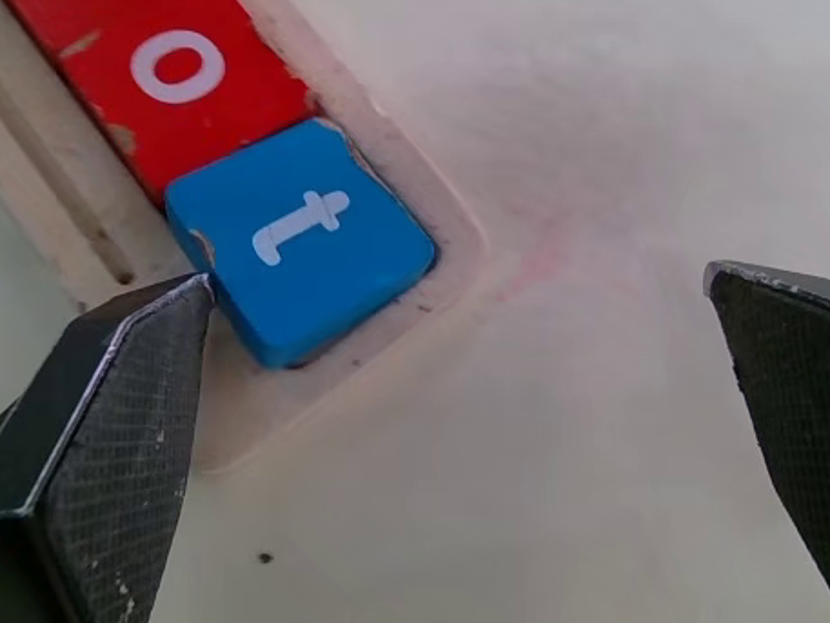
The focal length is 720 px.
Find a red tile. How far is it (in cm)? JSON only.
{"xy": [177, 106], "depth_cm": 11.3}
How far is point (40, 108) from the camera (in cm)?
11.6
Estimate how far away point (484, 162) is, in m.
0.130
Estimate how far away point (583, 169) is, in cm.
13.3
